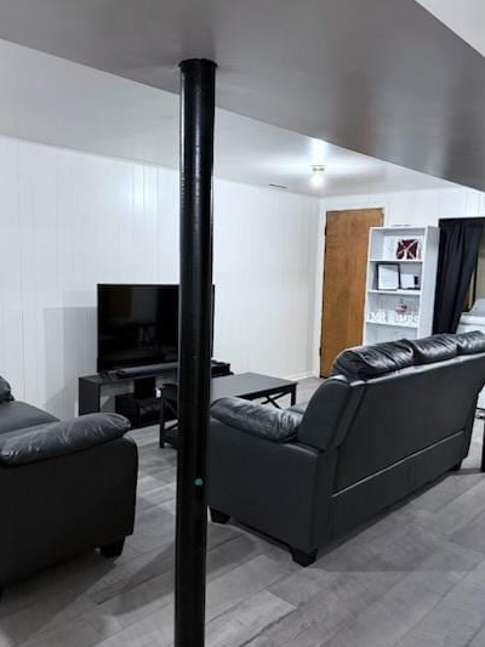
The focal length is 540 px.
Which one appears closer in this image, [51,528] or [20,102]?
[51,528]

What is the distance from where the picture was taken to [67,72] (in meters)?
2.63

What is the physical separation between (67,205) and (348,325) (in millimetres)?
3774

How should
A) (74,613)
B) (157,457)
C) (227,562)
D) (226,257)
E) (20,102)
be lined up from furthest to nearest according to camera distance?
1. (226,257)
2. (157,457)
3. (20,102)
4. (227,562)
5. (74,613)

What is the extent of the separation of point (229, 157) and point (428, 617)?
3655 mm

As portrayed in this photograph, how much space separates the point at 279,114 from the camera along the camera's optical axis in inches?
93.3

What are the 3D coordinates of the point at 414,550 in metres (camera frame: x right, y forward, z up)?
(0.92, 2.84, -1.21)

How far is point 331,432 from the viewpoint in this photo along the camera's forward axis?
8.37 ft

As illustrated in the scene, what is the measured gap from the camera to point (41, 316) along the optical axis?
4565mm

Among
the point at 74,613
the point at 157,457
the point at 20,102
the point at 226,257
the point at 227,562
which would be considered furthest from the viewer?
the point at 226,257

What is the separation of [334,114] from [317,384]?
16.0 ft

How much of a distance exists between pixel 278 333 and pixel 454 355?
364cm

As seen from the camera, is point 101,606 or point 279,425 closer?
point 101,606

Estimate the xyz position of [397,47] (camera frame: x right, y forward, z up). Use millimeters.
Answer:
(447, 1553, 795)

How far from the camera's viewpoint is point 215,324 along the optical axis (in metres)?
5.99

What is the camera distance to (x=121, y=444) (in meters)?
2.59

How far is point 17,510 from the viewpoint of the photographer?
2287 mm

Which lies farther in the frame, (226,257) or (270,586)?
(226,257)

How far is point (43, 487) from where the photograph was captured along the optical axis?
2.35m

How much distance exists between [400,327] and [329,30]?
5.12 m

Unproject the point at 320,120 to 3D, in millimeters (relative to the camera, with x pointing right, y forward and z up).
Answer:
(359, 2466, 926)

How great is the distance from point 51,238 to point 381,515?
11.0ft

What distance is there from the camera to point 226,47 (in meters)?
1.62
